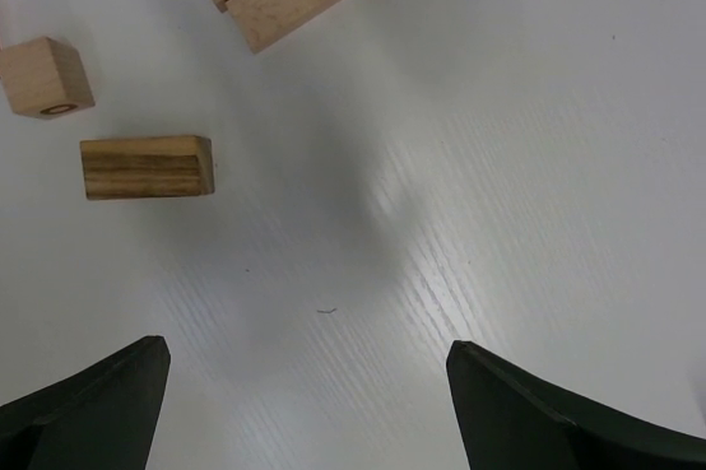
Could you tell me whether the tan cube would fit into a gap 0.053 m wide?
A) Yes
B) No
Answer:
A
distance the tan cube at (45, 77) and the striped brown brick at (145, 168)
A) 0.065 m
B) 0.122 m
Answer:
A
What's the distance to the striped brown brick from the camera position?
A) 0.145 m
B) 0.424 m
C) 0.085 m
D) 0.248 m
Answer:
D
